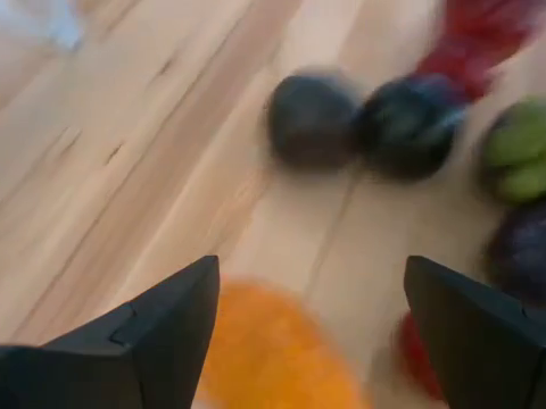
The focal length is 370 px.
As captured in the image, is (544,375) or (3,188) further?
(3,188)

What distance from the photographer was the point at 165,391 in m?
0.07

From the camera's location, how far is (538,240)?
0.543ft

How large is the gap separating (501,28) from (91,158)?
272 millimetres

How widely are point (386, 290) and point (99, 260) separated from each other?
0.15m

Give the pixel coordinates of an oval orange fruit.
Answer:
(265, 348)

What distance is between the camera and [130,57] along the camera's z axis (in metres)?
0.26

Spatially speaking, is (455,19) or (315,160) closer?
(315,160)

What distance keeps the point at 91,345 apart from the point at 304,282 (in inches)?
5.86

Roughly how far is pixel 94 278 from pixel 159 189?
0.197 ft

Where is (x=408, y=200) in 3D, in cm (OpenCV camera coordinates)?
(8.3, -0.2, 22.2)

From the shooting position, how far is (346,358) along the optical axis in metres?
0.18

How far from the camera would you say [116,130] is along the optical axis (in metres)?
0.24

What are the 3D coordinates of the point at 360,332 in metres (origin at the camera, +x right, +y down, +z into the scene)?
(0.045, 0.066, 0.187)

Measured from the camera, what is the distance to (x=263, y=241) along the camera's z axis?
8.14 inches

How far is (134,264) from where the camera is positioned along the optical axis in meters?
0.20

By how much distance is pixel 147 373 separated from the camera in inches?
2.41

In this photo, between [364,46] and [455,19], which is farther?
[364,46]
